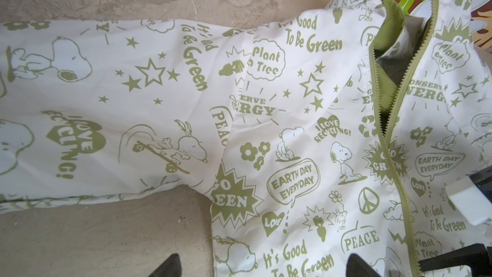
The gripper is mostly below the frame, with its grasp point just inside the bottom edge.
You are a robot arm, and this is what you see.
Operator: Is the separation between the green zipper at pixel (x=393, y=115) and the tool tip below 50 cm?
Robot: yes
